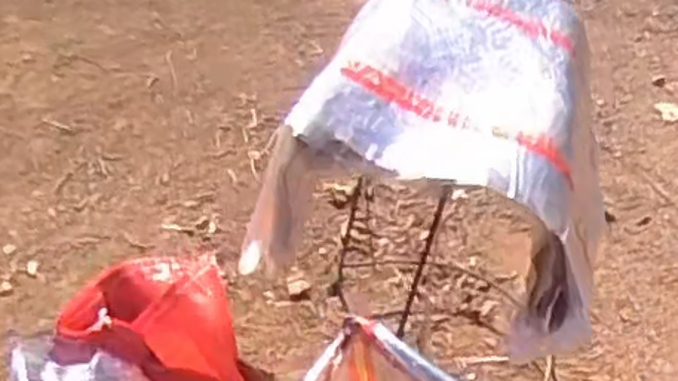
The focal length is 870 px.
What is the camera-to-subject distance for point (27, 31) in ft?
6.995

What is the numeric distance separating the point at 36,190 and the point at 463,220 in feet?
2.769

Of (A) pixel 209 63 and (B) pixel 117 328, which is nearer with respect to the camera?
(B) pixel 117 328

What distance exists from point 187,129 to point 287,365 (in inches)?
26.05

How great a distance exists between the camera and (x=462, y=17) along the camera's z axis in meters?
1.153

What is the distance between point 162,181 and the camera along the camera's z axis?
1788 mm

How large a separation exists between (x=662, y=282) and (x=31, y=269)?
3.850ft

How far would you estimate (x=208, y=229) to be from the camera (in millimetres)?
1706

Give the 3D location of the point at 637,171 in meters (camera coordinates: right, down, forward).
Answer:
(0.658, -0.042, 1.858)

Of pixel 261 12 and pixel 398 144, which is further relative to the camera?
pixel 261 12

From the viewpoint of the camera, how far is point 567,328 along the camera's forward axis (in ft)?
3.335

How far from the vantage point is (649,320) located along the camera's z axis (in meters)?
1.568

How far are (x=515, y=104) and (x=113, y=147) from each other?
1.069 metres

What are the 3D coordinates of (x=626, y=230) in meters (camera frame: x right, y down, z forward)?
(0.590, 0.083, 1.734)

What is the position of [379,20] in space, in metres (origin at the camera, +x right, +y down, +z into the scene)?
(0.052, -0.218, 1.102)

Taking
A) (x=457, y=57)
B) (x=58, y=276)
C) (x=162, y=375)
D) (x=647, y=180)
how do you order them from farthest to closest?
1. (x=647, y=180)
2. (x=58, y=276)
3. (x=162, y=375)
4. (x=457, y=57)

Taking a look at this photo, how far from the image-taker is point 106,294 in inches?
47.44

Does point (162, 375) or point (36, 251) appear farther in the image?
point (36, 251)

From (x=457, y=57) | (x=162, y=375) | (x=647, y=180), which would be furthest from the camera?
(x=647, y=180)

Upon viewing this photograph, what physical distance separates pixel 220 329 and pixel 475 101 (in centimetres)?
44.1

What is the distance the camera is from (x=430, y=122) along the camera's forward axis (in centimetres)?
100.6

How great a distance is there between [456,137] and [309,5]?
4.674 feet

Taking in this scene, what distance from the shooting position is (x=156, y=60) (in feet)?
6.964
